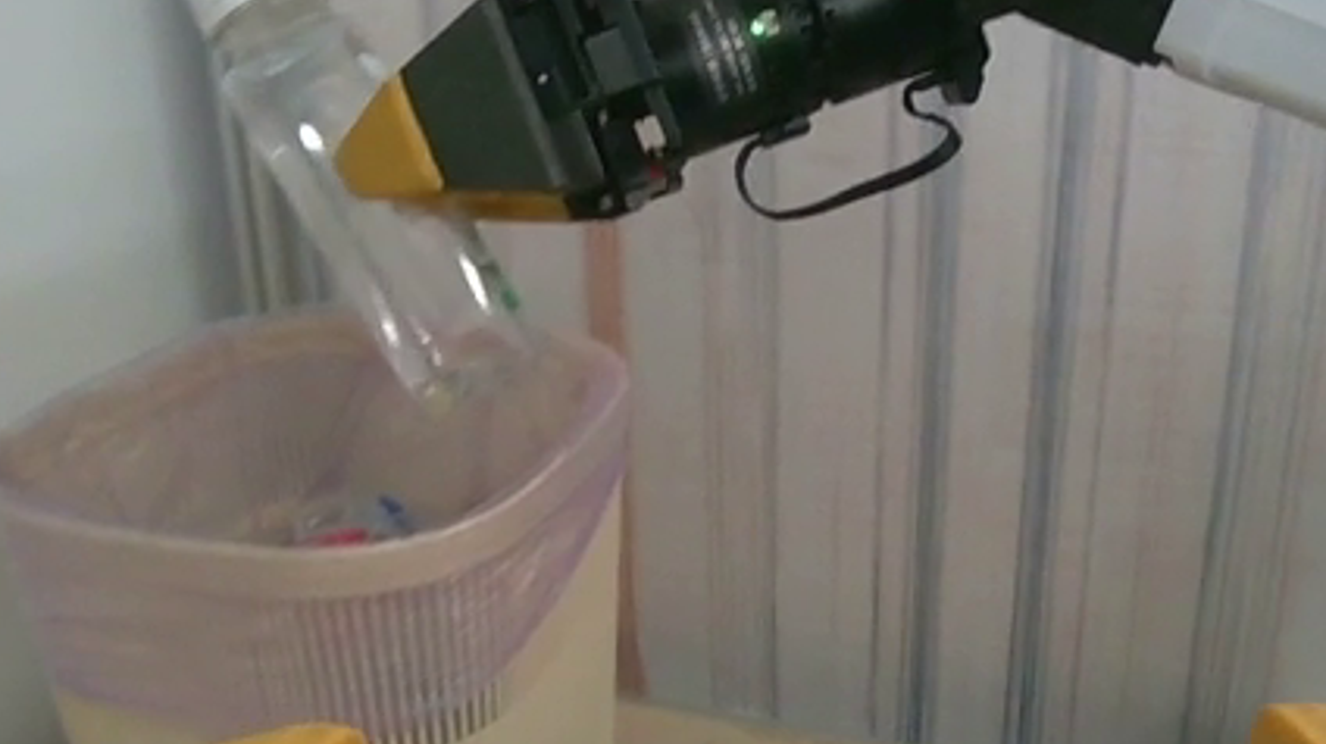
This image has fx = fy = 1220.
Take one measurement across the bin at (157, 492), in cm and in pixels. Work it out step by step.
True size ≈ 25.1 cm
Edges: (50, 681), (612, 707)
Size in the image = sqrt((612 - 50)^2 + (707 - 681)^2) = 563 px
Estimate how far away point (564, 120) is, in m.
0.360
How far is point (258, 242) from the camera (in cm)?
87.8
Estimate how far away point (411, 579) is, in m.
0.450
